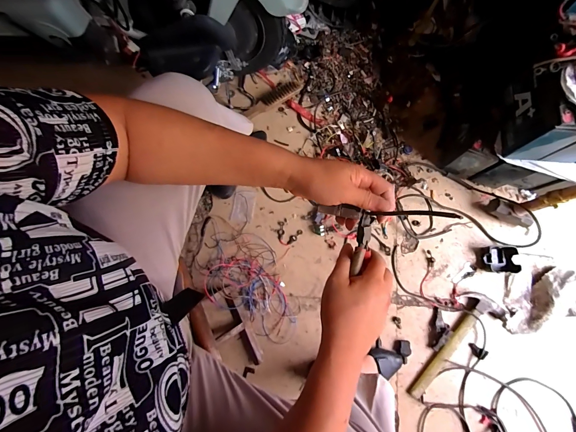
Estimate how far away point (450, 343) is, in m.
0.726
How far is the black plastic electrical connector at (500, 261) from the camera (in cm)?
77.8
